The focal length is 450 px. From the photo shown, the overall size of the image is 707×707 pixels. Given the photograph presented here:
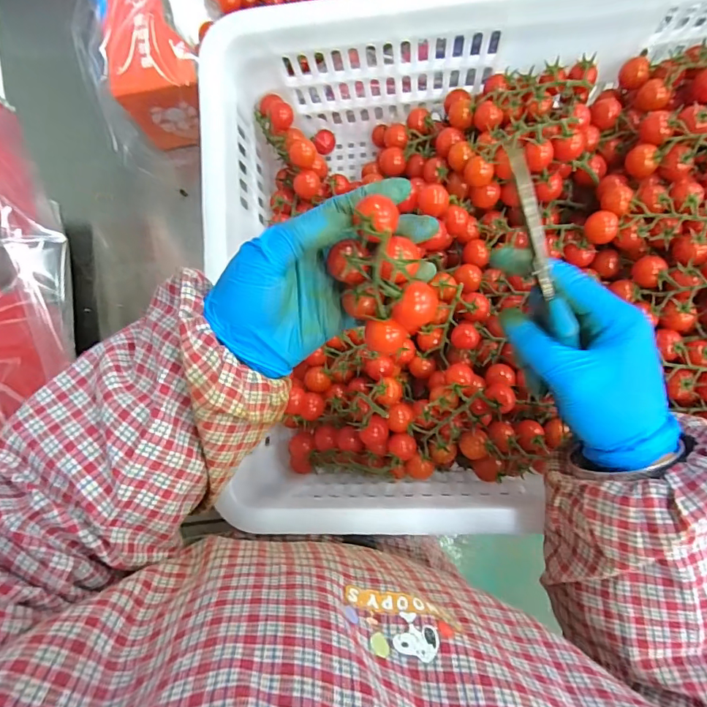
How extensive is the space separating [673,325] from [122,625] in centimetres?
41.6

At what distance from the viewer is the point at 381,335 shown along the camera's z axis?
26.9 centimetres

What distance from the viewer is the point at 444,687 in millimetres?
184

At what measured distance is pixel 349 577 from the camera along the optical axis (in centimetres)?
23.2

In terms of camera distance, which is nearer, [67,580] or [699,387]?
[67,580]

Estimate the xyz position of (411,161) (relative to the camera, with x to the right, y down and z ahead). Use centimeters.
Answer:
(5.8, -19.1, 44.3)

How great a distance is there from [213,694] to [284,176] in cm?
41.8

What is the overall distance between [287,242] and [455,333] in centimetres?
19.3

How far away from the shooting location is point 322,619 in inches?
7.41

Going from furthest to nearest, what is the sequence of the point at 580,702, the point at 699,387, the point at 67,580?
the point at 699,387 > the point at 67,580 > the point at 580,702

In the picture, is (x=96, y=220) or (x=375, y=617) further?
(x=96, y=220)

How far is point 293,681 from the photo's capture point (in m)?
0.157

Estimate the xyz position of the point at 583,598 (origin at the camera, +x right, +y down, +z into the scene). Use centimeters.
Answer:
(13.6, 14.5, 26.0)

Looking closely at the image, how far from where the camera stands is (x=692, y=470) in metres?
0.222

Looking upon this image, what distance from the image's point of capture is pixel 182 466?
0.246m

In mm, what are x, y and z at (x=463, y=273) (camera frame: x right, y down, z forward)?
(100, -73, 406)

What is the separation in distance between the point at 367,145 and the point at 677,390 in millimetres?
384

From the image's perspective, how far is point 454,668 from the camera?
19.0 centimetres

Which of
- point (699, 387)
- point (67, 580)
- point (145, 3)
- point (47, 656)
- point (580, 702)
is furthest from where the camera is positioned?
point (145, 3)

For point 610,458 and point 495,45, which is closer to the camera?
point 610,458

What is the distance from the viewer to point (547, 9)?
34.5 cm

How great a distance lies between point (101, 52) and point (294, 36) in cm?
19.4

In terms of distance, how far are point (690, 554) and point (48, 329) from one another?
1.415ft
